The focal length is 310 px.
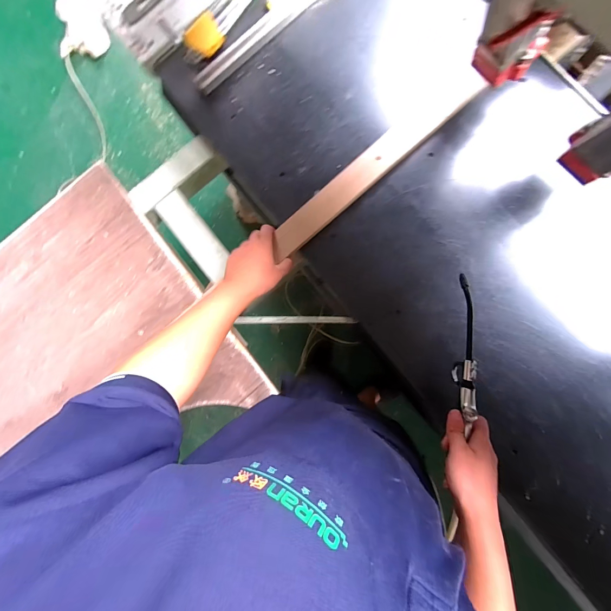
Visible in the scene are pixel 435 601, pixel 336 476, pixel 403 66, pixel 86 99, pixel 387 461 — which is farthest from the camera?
pixel 86 99

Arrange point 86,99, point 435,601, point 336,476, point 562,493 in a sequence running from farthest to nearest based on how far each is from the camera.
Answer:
point 86,99 > point 562,493 > point 336,476 > point 435,601

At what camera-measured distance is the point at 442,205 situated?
1.802 feet

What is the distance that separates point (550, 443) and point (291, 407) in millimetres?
430

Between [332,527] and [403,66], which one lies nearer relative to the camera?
[332,527]

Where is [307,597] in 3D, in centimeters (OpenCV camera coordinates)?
(0.1, 14.8, 15.6)

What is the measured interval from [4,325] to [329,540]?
2.408 ft

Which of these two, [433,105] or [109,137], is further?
[109,137]

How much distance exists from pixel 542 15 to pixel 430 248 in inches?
11.64

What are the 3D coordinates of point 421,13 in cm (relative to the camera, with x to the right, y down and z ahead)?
(21.5, -54.1, 57.0)

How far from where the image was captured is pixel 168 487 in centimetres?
20.0

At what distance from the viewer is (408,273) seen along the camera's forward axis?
1.749 ft

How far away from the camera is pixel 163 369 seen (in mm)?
369

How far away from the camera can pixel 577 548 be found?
1.564ft

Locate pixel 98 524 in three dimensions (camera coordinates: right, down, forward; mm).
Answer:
(-114, 121, 170)

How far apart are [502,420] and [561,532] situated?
187mm

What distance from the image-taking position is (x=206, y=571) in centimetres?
15.1

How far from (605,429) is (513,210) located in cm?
38.2

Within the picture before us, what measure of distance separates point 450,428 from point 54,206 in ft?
2.60

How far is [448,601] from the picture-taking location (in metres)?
0.19

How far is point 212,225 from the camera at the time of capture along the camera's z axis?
53.99 inches

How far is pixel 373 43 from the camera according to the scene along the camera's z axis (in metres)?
0.56

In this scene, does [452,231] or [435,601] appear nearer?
[435,601]
